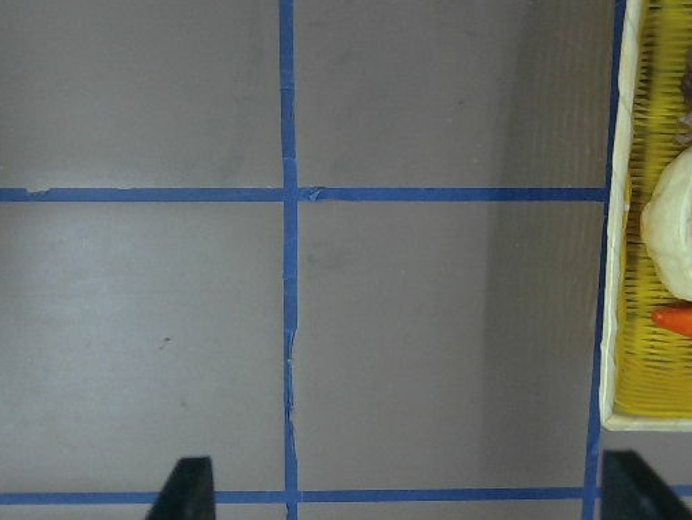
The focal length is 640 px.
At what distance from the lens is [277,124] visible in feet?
1.474

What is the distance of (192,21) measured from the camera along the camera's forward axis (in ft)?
1.430

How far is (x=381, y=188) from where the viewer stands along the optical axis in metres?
0.459

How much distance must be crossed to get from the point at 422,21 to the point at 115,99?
0.727 ft

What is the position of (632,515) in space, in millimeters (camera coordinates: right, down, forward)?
(58, 52, 130)

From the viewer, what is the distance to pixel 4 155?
45.3 centimetres

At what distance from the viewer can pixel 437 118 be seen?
449mm

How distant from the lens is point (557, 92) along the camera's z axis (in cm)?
44.7

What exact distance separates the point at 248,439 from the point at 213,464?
3.5 centimetres

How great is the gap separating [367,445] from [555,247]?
0.207 metres

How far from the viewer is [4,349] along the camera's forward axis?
48.0cm

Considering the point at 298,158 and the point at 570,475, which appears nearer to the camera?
the point at 298,158

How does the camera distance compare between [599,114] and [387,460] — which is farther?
[387,460]

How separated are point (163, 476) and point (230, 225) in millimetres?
204

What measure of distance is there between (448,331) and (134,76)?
29.1cm

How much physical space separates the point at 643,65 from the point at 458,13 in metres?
0.135

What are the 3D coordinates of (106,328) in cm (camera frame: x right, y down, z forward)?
(-17.8, 5.1, 47.7)

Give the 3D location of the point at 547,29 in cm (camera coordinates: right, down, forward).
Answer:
(14.1, -16.1, 43.8)

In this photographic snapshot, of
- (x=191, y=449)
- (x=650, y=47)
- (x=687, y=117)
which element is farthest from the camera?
(x=191, y=449)

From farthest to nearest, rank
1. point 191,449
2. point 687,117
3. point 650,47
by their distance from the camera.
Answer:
point 191,449 → point 650,47 → point 687,117

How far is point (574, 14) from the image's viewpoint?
0.437 meters

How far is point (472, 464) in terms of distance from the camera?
49.9 cm

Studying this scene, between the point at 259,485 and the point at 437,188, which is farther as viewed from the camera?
the point at 259,485
